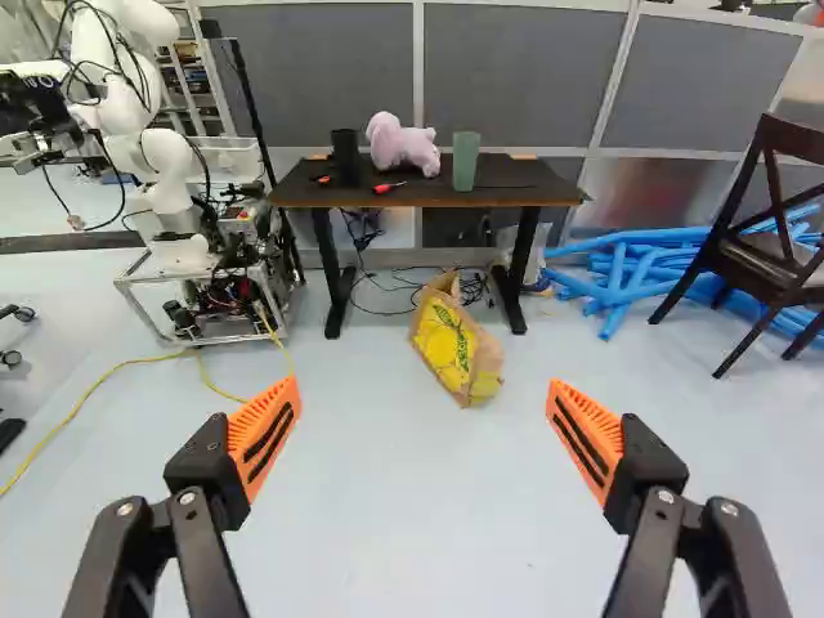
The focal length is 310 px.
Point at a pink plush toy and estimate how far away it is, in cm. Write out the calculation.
Position in the image: (395, 144)
Edge pixels: (367, 138), (438, 149)
Span in pixels = √((438 - 367)² + (149 - 138)²) = 72 px
Actual span ≈ 26.1 cm
Distance from the camera = focal length × actual span / span in pixels = 310 × 26.1 / 72 = 112.4 cm
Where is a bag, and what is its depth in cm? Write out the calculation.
Position in the image: (456, 348)
Edge pixels: (423, 289), (487, 398)
Span in pixels = √((487 - 423)² + (398 - 289)²) = 126 px
Actual span ≈ 47.3 cm
Distance from the camera = focal length × actual span / span in pixels = 310 × 47.3 / 126 = 116.4 cm
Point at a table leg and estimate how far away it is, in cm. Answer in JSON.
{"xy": [510, 283], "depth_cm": 151.3}
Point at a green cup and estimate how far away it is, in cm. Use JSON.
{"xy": [465, 140], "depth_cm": 95.4}
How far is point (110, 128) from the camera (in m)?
0.786
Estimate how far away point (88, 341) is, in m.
1.389
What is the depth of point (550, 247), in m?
1.850
